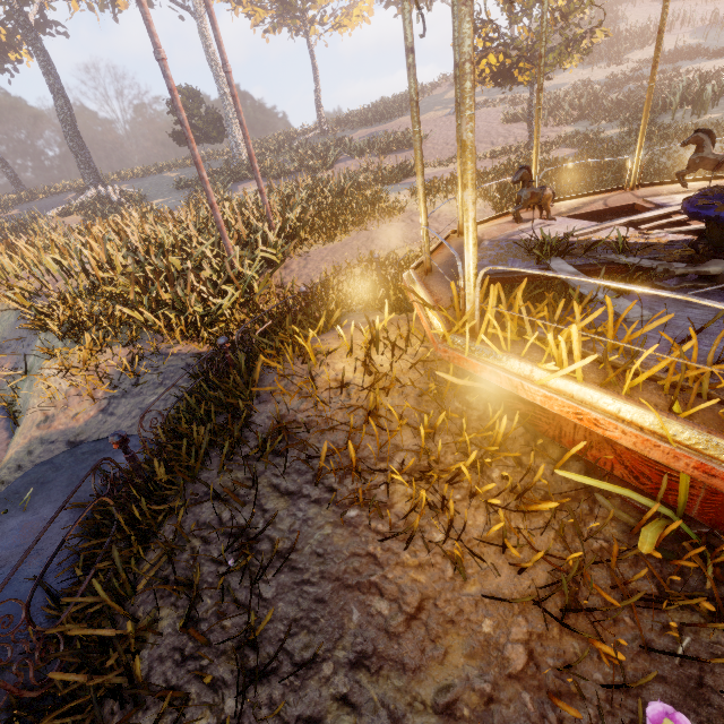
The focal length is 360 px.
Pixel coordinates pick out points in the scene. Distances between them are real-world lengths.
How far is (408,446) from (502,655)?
158 centimetres

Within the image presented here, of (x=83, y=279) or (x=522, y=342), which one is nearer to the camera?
(x=522, y=342)

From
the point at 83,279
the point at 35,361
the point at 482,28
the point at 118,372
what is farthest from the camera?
the point at 482,28

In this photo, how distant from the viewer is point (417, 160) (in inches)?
166

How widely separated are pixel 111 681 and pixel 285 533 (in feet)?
4.19

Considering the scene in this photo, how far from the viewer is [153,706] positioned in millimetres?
2104

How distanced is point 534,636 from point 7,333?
13083 mm

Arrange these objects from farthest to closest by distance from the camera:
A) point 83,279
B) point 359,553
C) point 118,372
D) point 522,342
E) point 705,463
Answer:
point 83,279 → point 118,372 → point 522,342 → point 359,553 → point 705,463

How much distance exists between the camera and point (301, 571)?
2662 millimetres

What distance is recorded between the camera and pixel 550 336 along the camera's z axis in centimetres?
234

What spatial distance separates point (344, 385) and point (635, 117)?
72.8 feet

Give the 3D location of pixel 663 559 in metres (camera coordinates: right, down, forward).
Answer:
(2.02, 1.32, 2.42)

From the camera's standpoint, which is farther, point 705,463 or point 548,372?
point 548,372

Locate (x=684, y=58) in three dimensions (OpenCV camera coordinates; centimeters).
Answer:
(2143, -2015, 2402)

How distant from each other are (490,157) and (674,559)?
20.6m

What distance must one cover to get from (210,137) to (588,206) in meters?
33.9

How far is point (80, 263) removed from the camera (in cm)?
923

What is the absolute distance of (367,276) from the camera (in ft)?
25.3

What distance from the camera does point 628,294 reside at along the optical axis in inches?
140

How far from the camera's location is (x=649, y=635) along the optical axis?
6.84 feet

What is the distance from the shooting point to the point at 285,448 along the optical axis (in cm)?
328

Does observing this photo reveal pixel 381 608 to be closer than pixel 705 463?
No

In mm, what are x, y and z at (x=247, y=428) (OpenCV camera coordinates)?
(-1248, 719, 3936)
